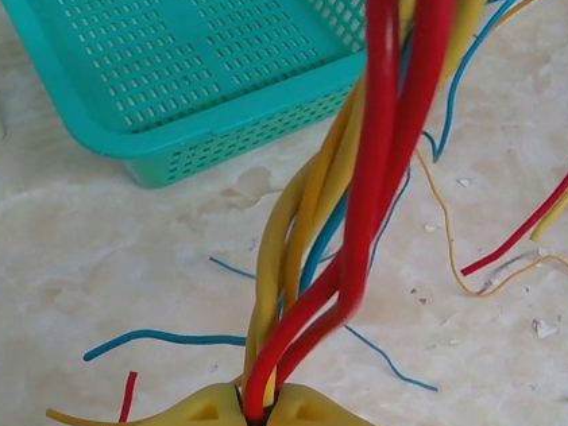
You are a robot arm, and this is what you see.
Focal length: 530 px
Please identify which of the spot at pixel (46, 330) and the spot at pixel (412, 171) is nearest the camera.
The spot at pixel (46, 330).
Please identify which of the spot at pixel (409, 326) and the spot at pixel (243, 20) is nearest the camera.
The spot at pixel (409, 326).
Please identify which of the spot at pixel (545, 77) and the spot at pixel (114, 92) is nearest the camera.
The spot at pixel (114, 92).
how far is the spot at pixel (46, 330) from the spot at pixel (409, 326) in real life
22 centimetres.
What's the distance from my viewpoint to the spot at pixel (39, 24)?
28 centimetres.
Give me the direct distance from the spot at pixel (243, 20) to the spot at pixel (39, 24).
20 centimetres.
How far is the spot at pixel (412, 171) from the spot at pixel (545, 77)?
17 centimetres.
